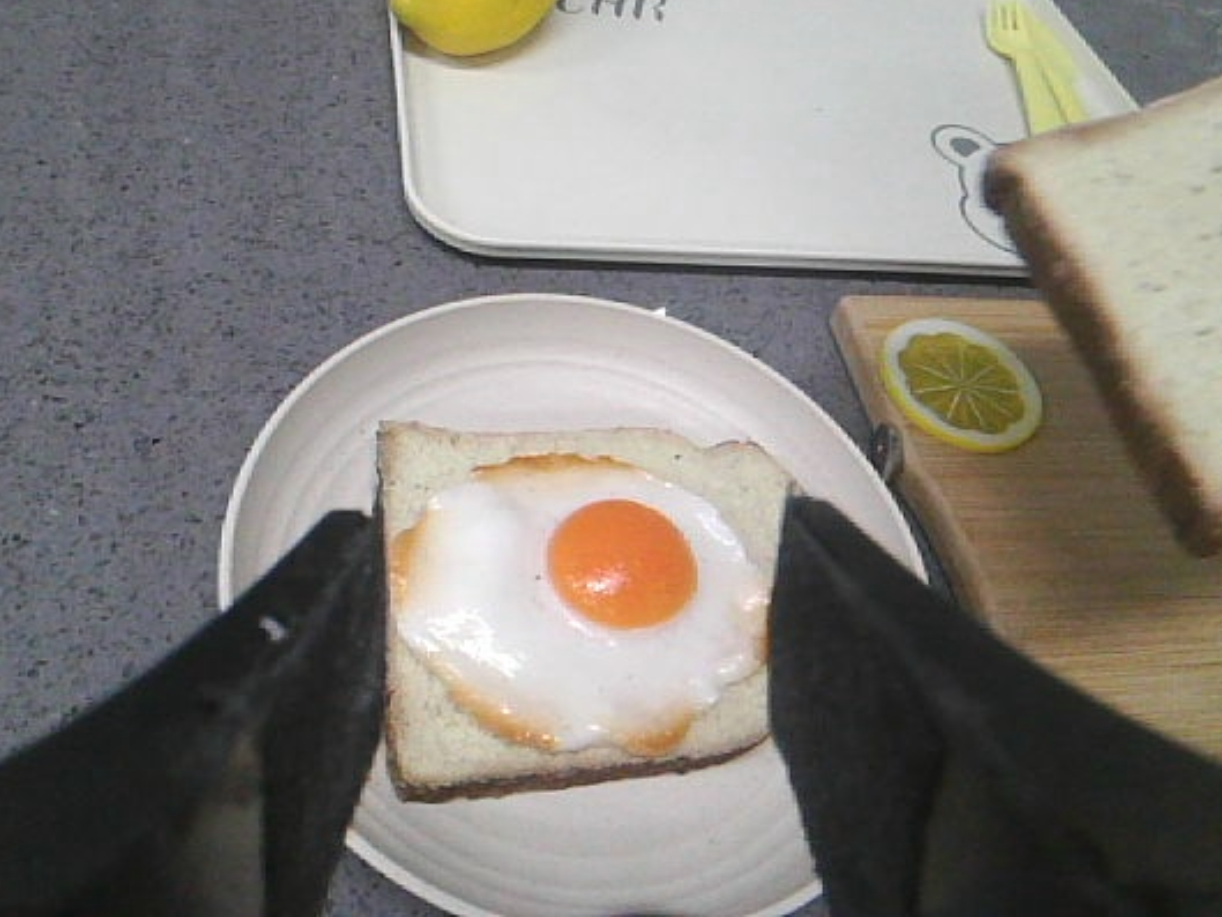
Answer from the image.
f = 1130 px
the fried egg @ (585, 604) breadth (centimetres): 9
